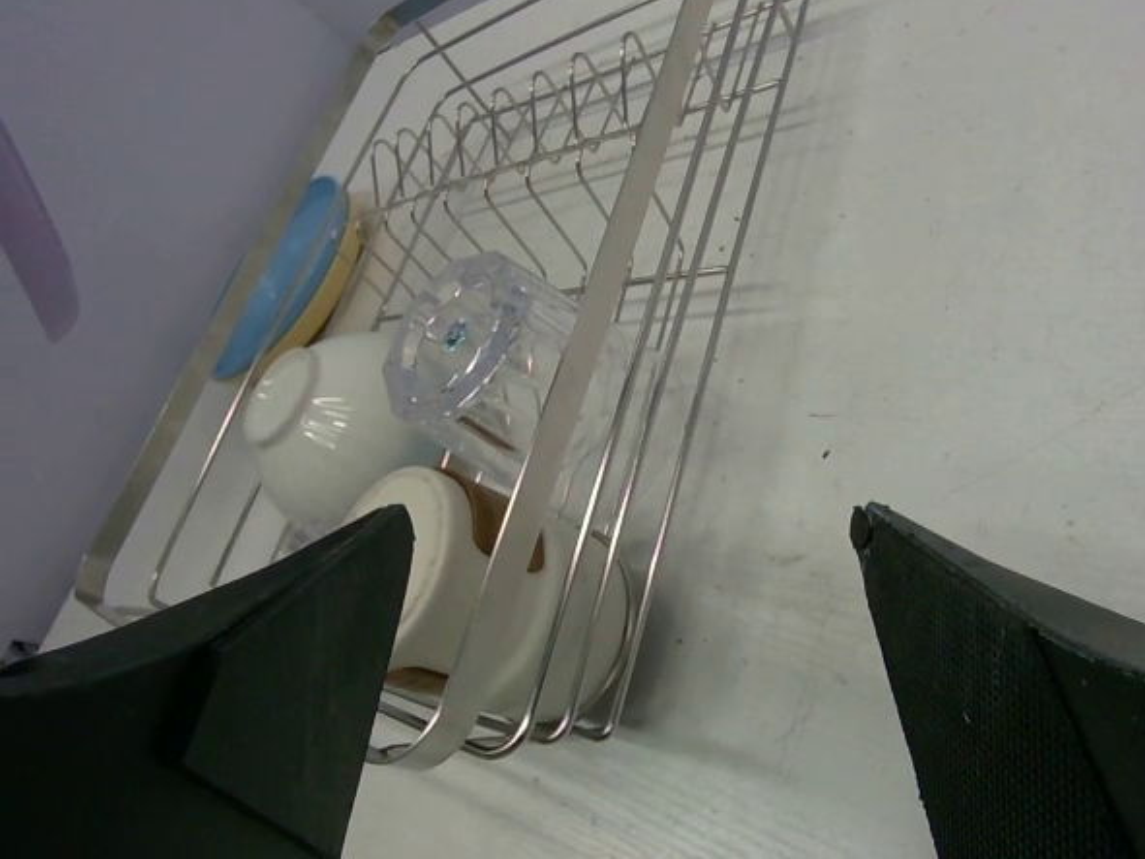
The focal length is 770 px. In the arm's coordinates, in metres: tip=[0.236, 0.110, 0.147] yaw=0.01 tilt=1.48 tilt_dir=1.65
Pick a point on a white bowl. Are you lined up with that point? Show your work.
White bowl: pixel (324, 437)
Going straight down, the gripper lands at: (892, 654)
Error right in the picture ≈ -0.224 m
Error up in the picture ≈ 0.120 m
Picture right, in the arm's axes = (cos(yaw), sin(yaw)) = (cos(0.01), sin(0.01)) = (1.000, 0.010)
Picture up, in the arm's axes = (-sin(yaw), cos(yaw)) = (-0.010, 1.000)
Move = error right × picture right + error up × picture up = -0.224 × (1.000, 0.010) + 0.120 × (-0.010, 1.000) = (-0.225, 0.118) m
Goal = tip + move = (0.236, 0.110) + (-0.225, 0.118) = (0.011, 0.228) m
Length of the move = √((-0.225)² + 0.118²) = 0.254 m
Lined up (within 0.02 m)? 0.254 ≥ 0.02, so no
